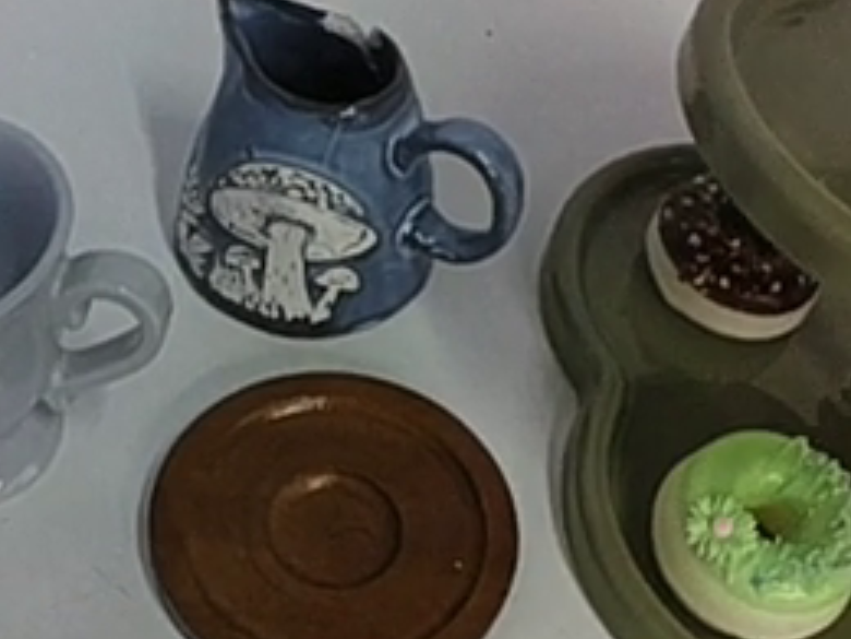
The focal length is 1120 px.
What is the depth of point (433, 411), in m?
0.354
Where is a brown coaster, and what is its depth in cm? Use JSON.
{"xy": [335, 542], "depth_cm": 32.6}
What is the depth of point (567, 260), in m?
0.398
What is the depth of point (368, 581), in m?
0.316
